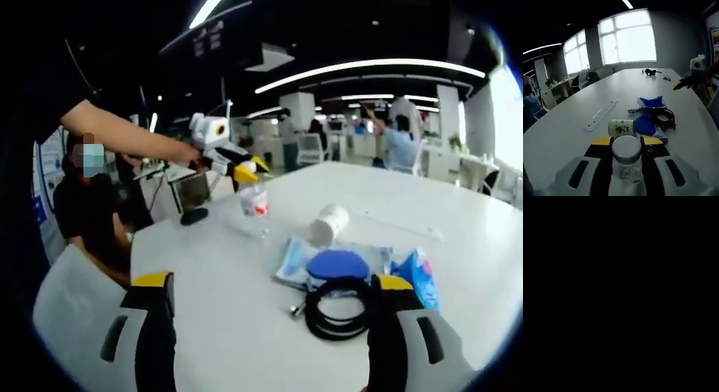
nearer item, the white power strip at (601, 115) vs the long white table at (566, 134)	the long white table
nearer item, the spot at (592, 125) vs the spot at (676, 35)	the spot at (592, 125)
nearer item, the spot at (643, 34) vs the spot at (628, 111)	the spot at (628, 111)
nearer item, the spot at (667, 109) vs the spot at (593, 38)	the spot at (667, 109)
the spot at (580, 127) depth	14.5 in
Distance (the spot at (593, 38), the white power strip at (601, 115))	123.5 in
